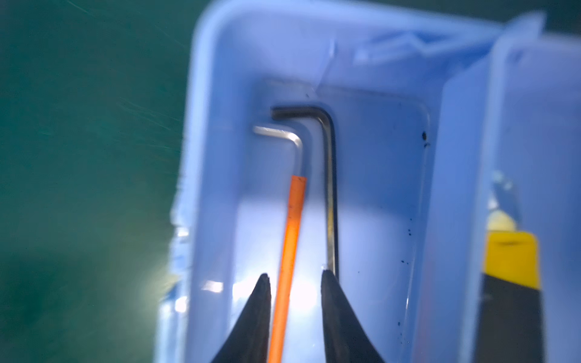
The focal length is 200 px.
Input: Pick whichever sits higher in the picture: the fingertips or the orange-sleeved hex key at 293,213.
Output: The orange-sleeved hex key at 293,213.
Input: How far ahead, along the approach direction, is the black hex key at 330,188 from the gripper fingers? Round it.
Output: About 3 inches.
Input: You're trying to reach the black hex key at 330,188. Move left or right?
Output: Right.
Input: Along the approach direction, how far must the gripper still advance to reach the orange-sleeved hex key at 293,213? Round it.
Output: About 2 inches.
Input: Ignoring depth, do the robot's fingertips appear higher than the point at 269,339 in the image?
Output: Yes.
